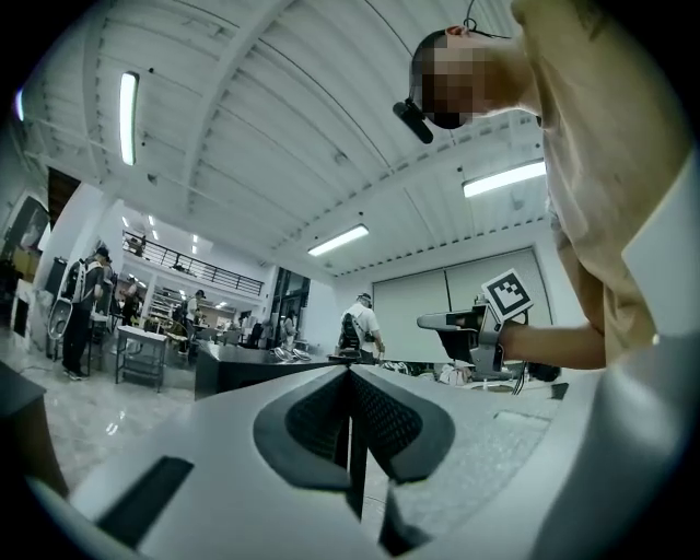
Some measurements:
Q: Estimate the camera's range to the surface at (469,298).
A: approximately 275.2cm
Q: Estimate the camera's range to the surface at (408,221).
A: approximately 249.8cm
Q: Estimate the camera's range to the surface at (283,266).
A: approximately 358.0cm
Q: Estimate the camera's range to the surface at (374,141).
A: approximately 138.8cm
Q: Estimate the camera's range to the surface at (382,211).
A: approximately 233.8cm
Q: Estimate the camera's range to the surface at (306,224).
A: approximately 268.2cm
